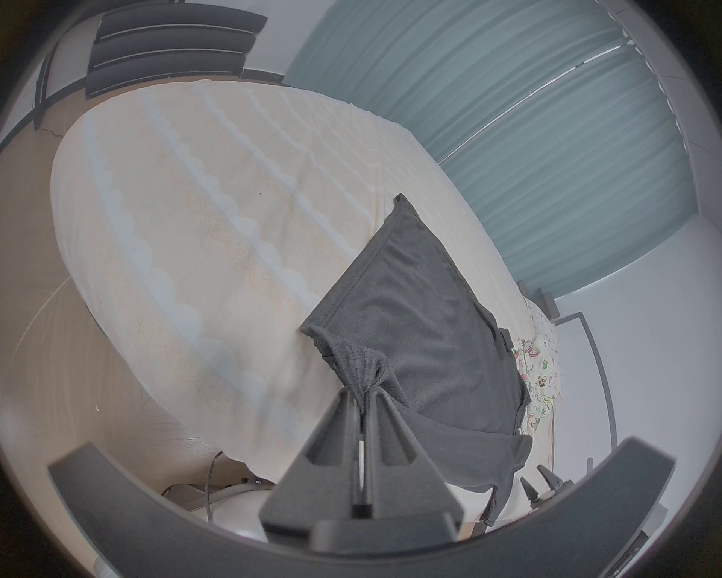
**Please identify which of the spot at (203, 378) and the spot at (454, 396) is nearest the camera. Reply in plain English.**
I'd say the spot at (203, 378).

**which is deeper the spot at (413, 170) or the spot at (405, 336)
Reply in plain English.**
The spot at (413, 170) is deeper.

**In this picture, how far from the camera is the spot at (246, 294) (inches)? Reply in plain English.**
The spot at (246, 294) sits about 5 inches away.

